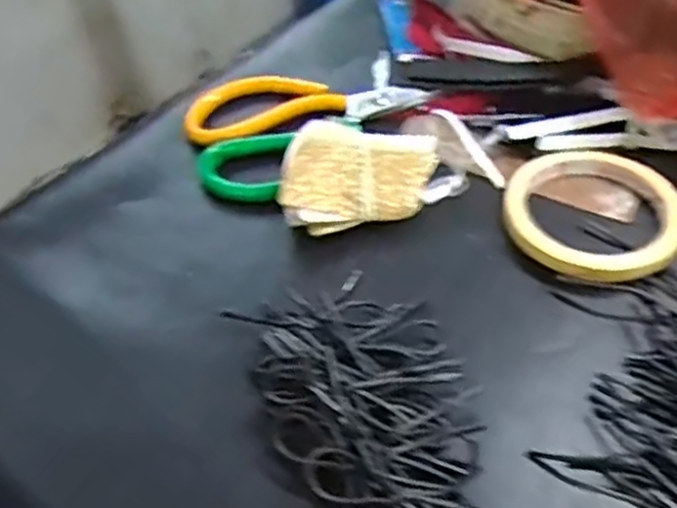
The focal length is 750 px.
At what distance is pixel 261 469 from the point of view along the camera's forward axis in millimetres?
334

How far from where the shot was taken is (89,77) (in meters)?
1.415

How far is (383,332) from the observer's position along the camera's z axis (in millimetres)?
360

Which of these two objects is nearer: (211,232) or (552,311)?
(552,311)

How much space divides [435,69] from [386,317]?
0.194 meters

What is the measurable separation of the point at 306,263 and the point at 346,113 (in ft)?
0.361

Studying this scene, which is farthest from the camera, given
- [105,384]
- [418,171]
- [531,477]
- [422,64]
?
[422,64]

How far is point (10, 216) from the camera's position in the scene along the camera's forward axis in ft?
1.449

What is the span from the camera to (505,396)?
1.129ft

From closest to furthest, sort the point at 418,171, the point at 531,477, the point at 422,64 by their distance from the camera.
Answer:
1. the point at 531,477
2. the point at 418,171
3. the point at 422,64

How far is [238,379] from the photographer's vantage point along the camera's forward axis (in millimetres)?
369

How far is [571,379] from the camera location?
35.0 cm

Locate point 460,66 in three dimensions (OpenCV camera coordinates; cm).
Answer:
(7.9, -12.2, 48.4)

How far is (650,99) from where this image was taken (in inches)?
17.01

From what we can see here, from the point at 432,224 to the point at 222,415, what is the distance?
157 millimetres

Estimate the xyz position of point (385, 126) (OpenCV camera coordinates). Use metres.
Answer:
(0.030, -0.081, 0.473)

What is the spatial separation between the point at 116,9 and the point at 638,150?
113.6 centimetres

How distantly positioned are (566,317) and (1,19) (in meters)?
1.123

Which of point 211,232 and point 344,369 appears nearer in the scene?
point 344,369

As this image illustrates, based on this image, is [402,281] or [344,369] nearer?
[344,369]

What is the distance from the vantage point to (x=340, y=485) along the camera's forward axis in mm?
303

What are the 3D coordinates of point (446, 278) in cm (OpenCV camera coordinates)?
(5.8, 1.3, 40.0)

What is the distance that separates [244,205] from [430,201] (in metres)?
0.107
